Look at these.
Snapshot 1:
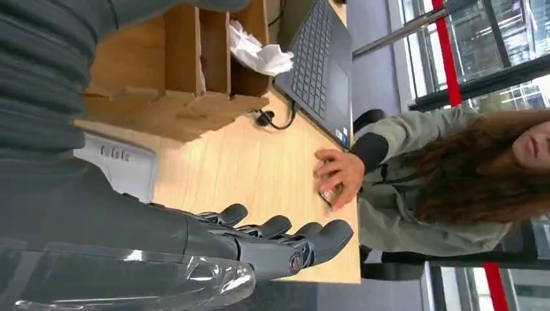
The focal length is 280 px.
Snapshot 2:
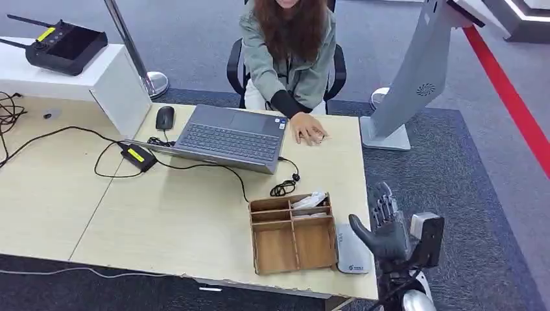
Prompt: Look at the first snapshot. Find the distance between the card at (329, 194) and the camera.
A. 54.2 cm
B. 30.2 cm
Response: A

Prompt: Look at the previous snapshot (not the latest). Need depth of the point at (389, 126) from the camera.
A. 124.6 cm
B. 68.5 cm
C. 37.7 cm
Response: B

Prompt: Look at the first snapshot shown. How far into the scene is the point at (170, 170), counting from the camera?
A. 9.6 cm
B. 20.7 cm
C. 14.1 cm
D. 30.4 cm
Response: D

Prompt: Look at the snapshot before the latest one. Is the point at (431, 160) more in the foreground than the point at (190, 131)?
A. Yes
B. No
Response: B

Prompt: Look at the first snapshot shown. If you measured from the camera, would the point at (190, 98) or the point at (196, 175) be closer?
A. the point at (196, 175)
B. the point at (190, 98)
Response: B

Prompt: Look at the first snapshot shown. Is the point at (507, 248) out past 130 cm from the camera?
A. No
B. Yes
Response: A

